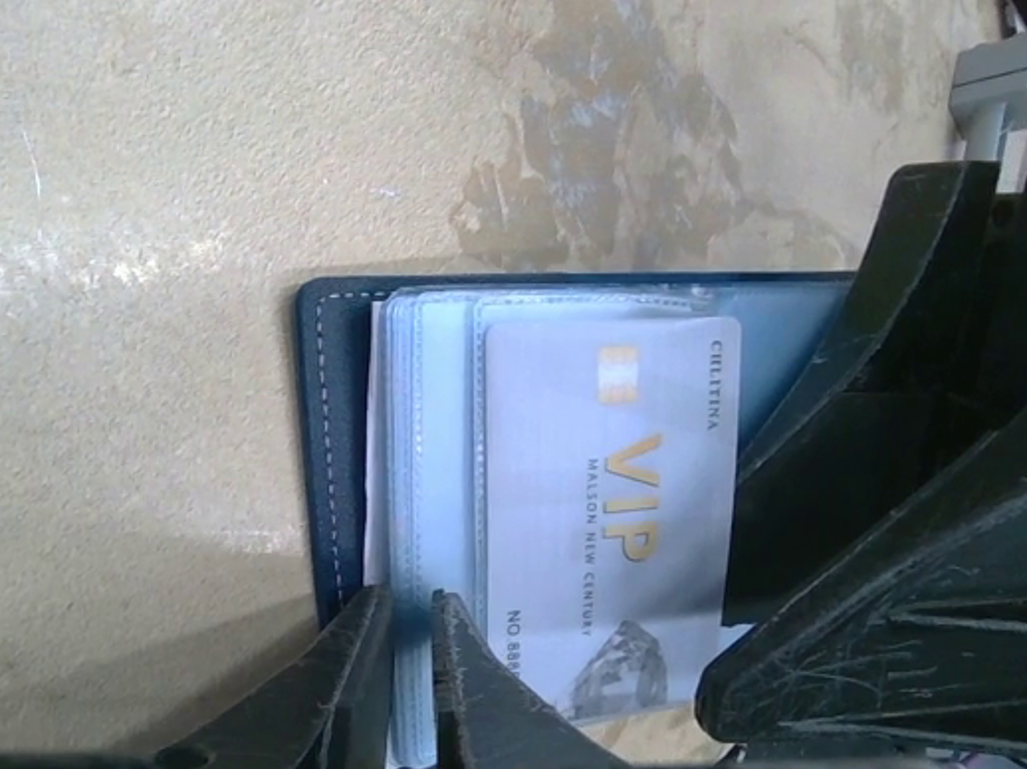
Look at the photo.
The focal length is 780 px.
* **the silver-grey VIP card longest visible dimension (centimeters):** 8.4
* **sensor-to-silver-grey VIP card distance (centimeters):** 15.4
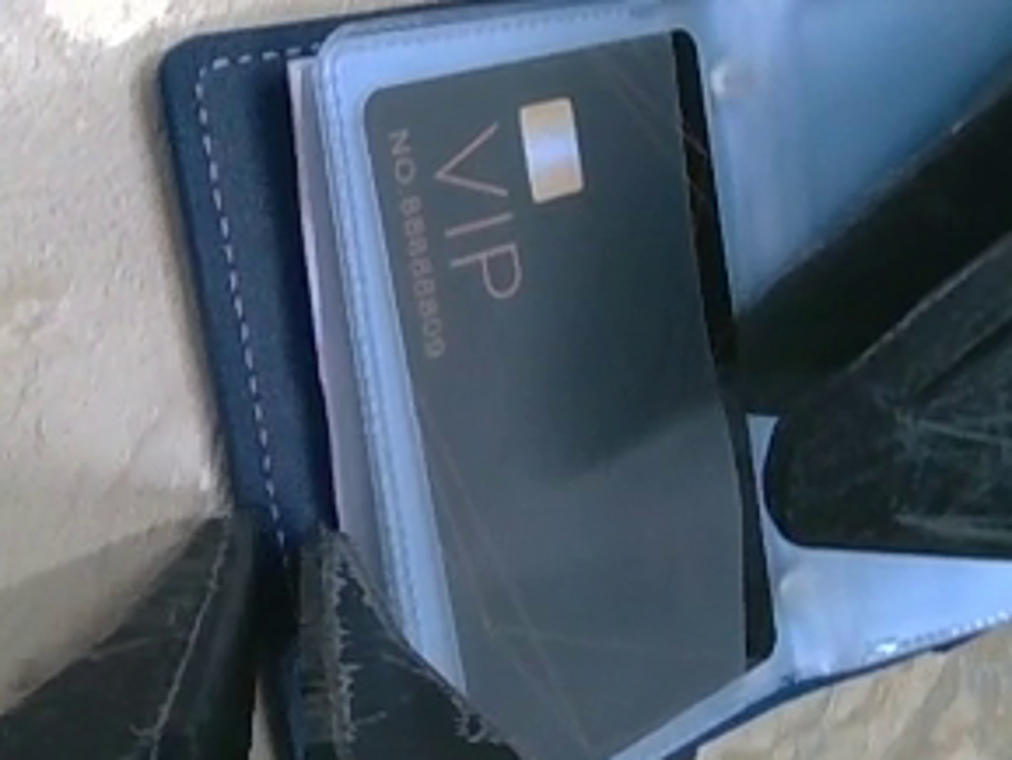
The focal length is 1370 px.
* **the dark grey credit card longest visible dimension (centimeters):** 8.4
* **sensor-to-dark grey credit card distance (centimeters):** 16.0
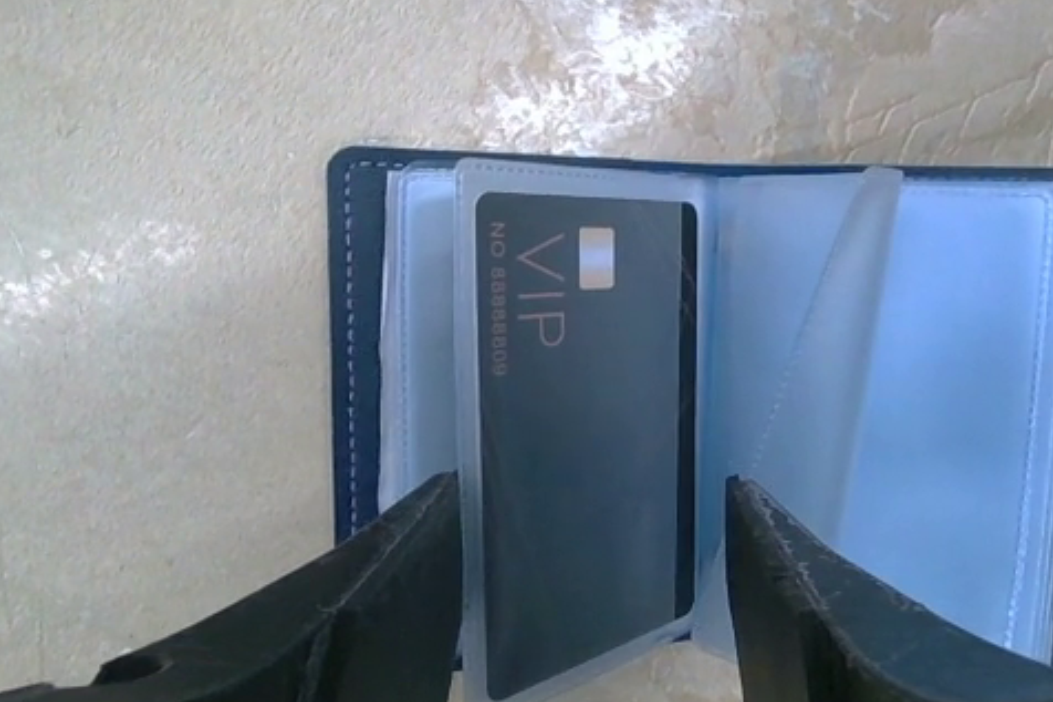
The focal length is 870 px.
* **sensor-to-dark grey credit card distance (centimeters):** 15.7
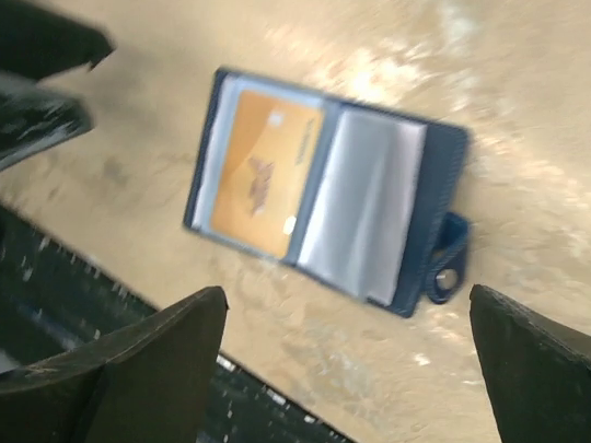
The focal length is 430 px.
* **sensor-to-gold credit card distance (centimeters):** 23.9
